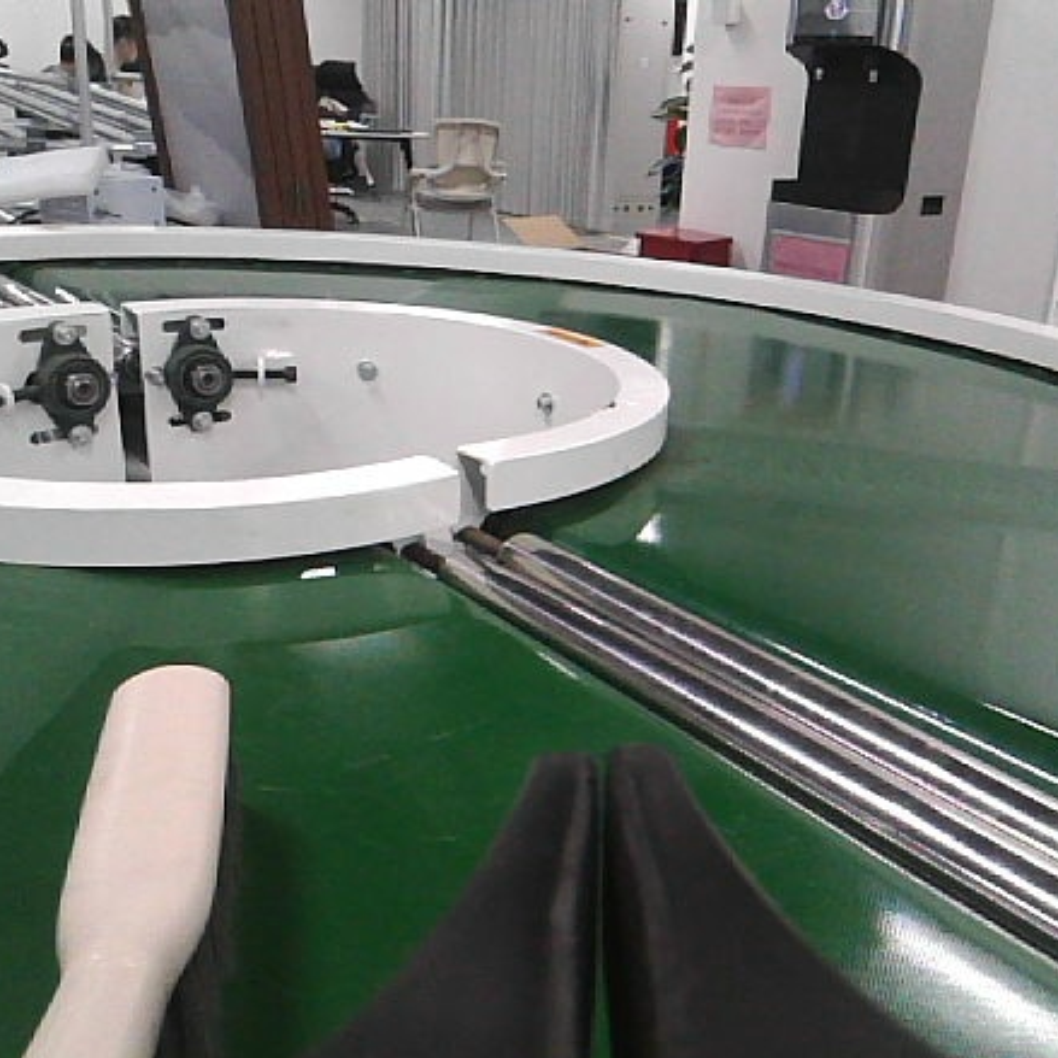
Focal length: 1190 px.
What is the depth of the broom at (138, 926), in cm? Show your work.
Actual size ~ 3.7 cm
Edge pixels: (59, 903), (198, 944)
Apparent size = sqrt((198 - 59)**2 + (944 - 903)**2) = 145 px
Distance from the camera = focal length * actual size / apparent size = 1190 * 3.7 / 145 = 30.4 cm
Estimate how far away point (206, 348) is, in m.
1.109
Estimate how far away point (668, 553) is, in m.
0.702
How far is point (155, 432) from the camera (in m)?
1.118
